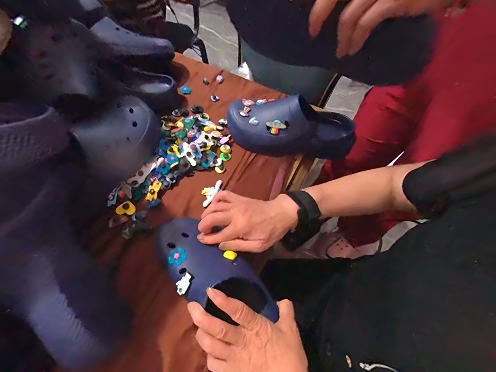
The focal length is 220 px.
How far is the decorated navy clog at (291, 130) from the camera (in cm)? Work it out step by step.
Edge pixels: (227, 121), (354, 129)
True size ≈ 28.5 cm
Apparent size = √((354 - 227)² + (129 - 121)²) = 127 px
Distance from the camera = focal length × true size / apparent size = 220 × 28.5 / 127 = 49.4 cm
